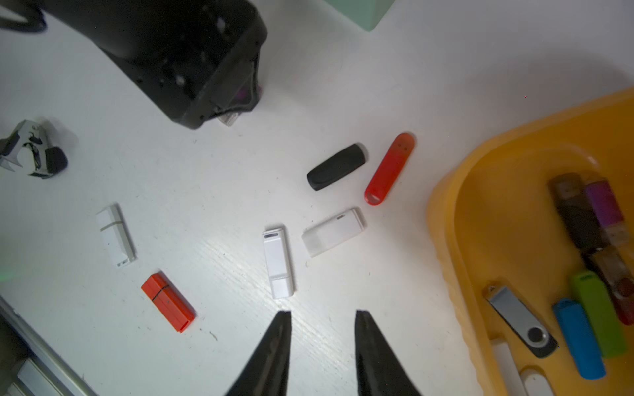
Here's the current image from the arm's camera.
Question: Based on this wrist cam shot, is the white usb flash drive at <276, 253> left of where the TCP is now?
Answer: yes

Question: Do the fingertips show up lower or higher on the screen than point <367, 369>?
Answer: higher

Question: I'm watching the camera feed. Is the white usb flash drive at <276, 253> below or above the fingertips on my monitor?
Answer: above

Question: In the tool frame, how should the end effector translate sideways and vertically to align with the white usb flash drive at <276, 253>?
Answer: 1.4 in to the left, then 1.6 in down

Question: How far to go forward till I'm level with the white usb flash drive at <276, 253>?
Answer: approx. 3.6 in

